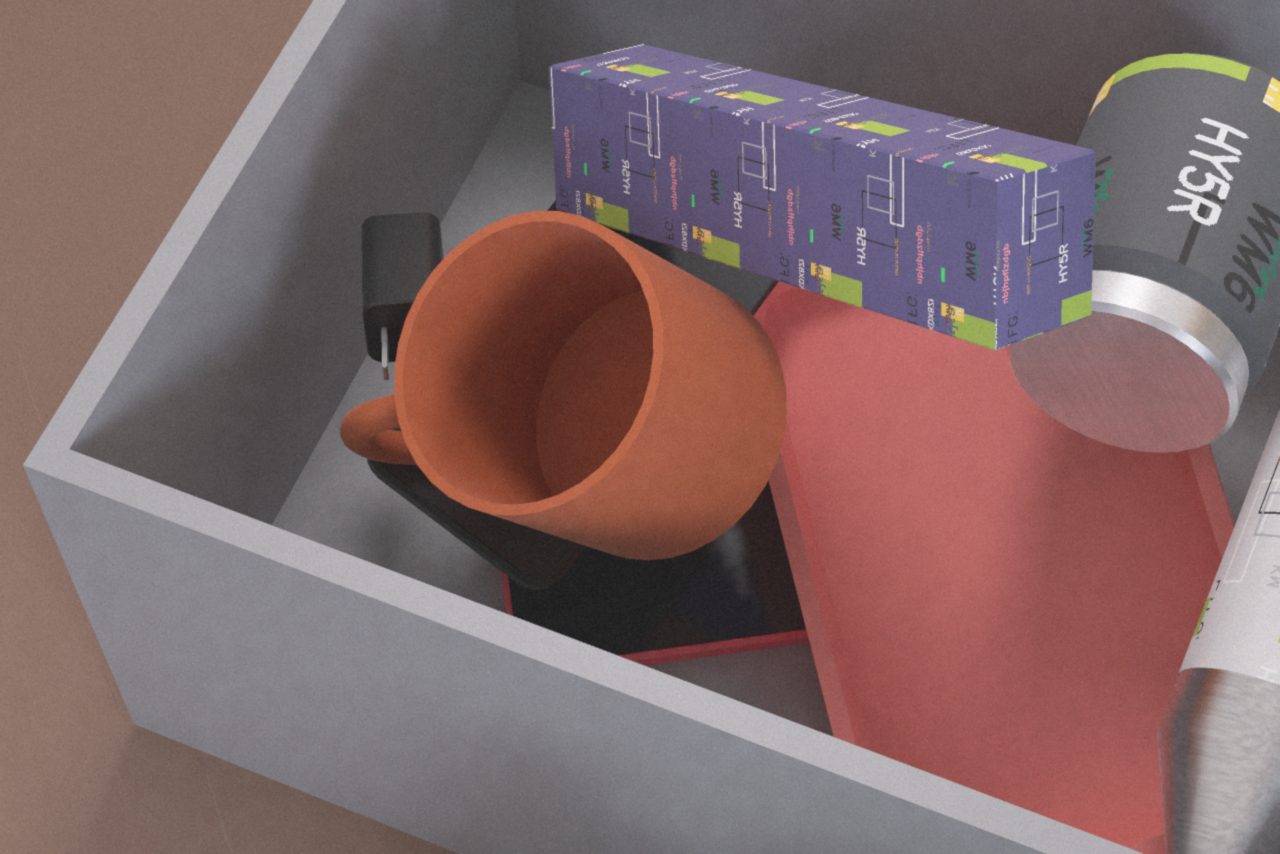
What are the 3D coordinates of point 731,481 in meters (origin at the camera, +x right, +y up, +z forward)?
(0.026, -0.016, 0.737)

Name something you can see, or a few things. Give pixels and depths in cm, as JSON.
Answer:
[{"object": "mug", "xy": [570, 383], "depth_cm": 78.7}, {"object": "charger", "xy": [395, 275], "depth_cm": 78.4}]

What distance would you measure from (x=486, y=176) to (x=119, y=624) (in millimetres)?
257

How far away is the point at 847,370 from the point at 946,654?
102 mm

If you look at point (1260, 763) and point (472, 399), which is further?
point (472, 399)

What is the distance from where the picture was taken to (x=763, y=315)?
86.5 centimetres

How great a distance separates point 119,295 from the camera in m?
0.929

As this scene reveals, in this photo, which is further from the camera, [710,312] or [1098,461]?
[1098,461]

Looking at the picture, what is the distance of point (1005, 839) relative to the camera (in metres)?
0.640

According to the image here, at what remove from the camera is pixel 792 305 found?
865 mm

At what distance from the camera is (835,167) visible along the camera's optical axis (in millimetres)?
702

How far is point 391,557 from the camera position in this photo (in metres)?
0.870

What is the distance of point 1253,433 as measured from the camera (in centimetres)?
89.2

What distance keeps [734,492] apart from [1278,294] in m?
0.166

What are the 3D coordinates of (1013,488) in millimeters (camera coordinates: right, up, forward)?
(120, -20, 825)

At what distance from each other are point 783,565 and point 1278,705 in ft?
0.662

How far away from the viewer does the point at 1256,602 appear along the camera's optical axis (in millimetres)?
719

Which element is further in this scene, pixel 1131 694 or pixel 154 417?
pixel 1131 694
